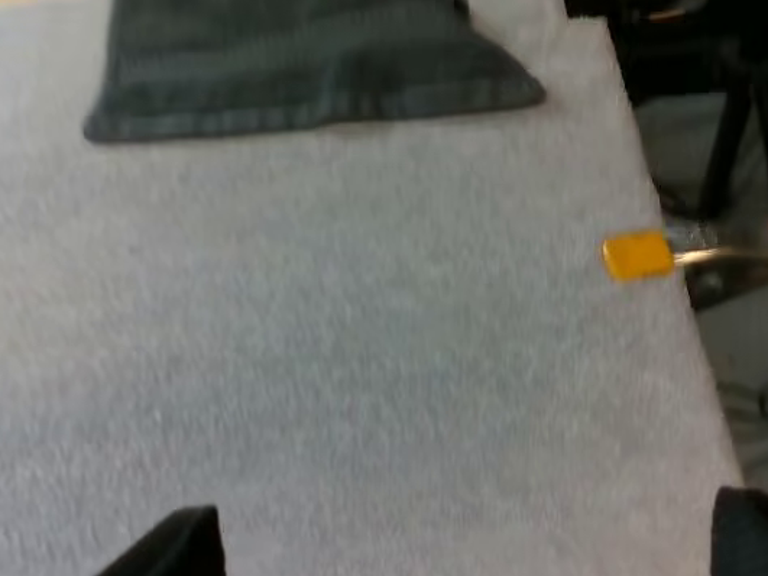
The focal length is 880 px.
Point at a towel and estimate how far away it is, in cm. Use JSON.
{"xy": [292, 57], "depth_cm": 53.6}
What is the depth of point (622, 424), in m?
0.420
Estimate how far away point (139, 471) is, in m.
0.423
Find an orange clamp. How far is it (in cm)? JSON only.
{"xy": [742, 245], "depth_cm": 47.8}
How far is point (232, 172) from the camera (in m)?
0.517
